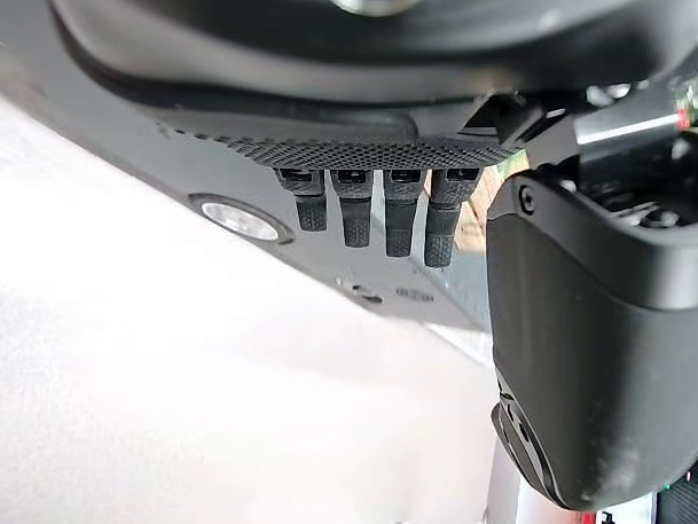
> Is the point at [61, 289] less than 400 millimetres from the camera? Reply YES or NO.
NO.
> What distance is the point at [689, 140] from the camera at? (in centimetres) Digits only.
6.3
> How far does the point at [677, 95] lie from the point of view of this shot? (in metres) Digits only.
0.061
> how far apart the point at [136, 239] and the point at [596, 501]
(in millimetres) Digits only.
680
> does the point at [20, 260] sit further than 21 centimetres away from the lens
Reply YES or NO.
YES.
